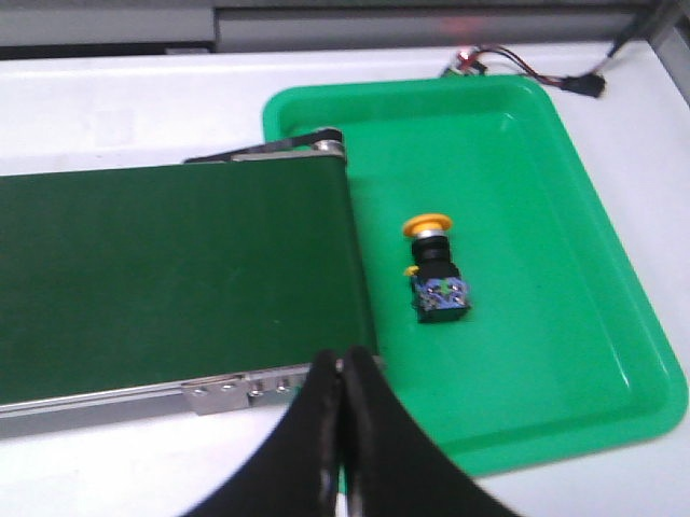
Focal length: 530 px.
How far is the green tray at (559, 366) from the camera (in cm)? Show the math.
True size: about 32.0 cm
Opposite edges: (390, 83), (575, 454)
Apparent size = sqrt((575 - 390)^2 + (454 - 83)^2) = 415 px
Distance = focal length * true size / apparent size = 530 * 32.0 / 415 = 40.9 cm
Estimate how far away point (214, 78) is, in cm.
49.1
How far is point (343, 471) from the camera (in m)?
0.098
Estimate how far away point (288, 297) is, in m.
0.316
